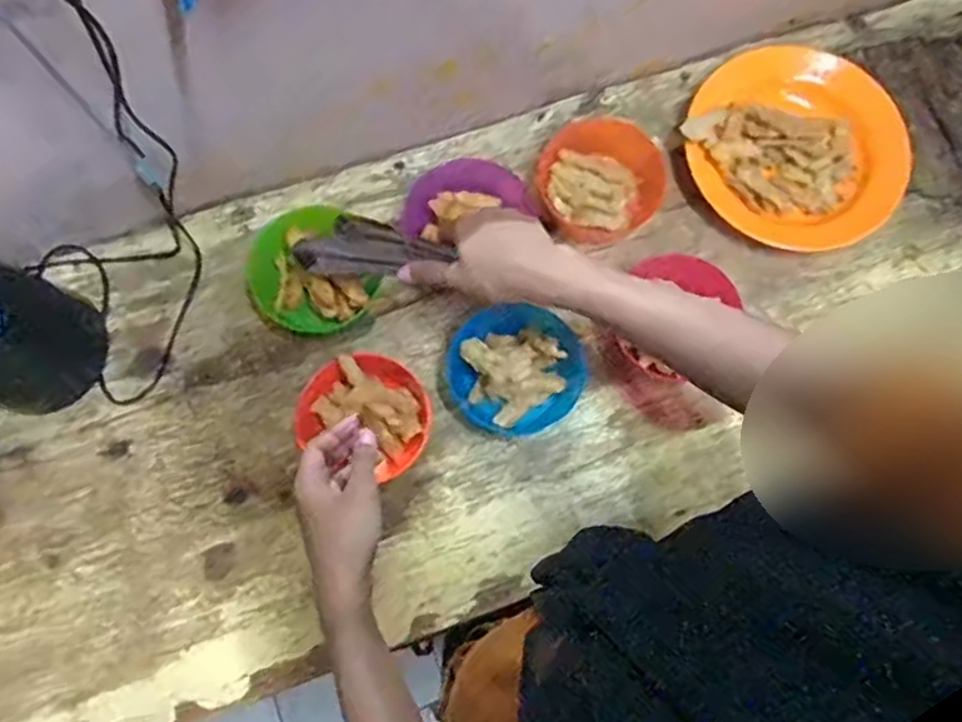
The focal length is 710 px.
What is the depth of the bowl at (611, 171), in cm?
67.5
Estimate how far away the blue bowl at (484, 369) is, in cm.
63.1
